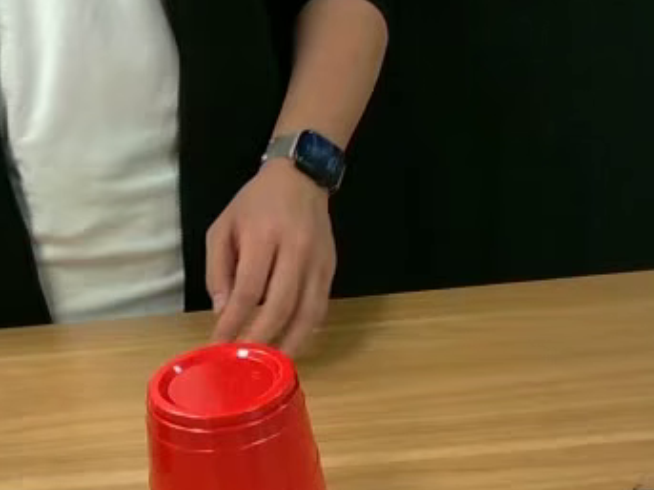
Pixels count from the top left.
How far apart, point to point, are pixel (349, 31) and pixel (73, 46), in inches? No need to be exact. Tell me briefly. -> approx 9 in
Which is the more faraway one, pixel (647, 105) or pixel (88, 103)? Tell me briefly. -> pixel (647, 105)
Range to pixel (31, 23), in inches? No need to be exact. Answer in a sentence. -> It's roughly 23 in from the lens.
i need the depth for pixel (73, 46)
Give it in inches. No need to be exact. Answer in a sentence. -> It's about 23 in away.
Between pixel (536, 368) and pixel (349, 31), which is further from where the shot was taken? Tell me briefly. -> Looks like pixel (349, 31).
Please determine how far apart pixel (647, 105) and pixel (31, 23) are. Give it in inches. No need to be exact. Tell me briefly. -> 25 in
